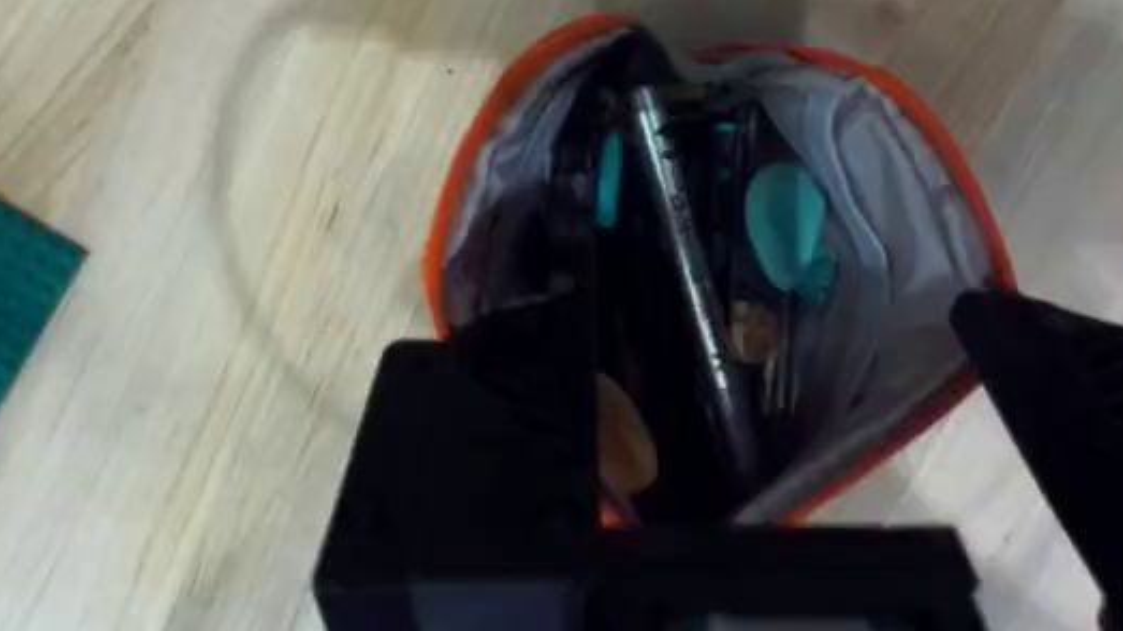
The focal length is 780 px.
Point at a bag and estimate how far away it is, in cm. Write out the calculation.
Position in the image: (535, 224)
Edge pixels: (607, 372), (882, 71)
Size in the image = sqrt((882 - 607)^2 + (372 - 71)^2) = 408 px
Real size: about 12.2 cm
Distance from the camera = focal length * real size / size in the image = 780 * 12.2 / 408 = 23.3 cm
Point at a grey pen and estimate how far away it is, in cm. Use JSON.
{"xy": [726, 391], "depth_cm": 24.4}
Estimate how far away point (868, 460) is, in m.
0.21
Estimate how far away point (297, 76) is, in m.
0.27
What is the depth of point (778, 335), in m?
0.25
